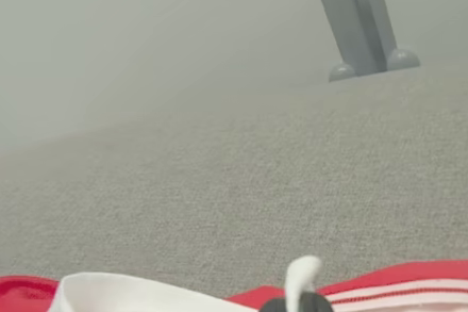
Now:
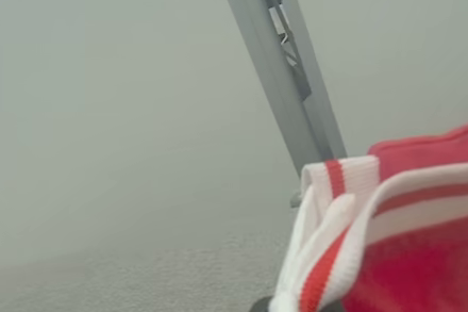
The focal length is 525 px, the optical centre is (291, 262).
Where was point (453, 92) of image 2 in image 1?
out of view
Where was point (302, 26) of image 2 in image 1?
out of view
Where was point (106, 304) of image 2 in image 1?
[124, 180]
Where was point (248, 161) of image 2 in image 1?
[286, 32]
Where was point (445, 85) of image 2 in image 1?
out of view
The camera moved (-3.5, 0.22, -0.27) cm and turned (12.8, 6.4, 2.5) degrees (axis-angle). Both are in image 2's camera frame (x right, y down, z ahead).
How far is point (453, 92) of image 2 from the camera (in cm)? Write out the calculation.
Same point in image 1: out of view, so can't triangulate
Depth by eye ≈ 60.1 cm
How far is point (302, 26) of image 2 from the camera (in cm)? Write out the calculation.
Same point in image 1: out of view, so can't triangulate
Depth by eye ≈ 61.4 cm
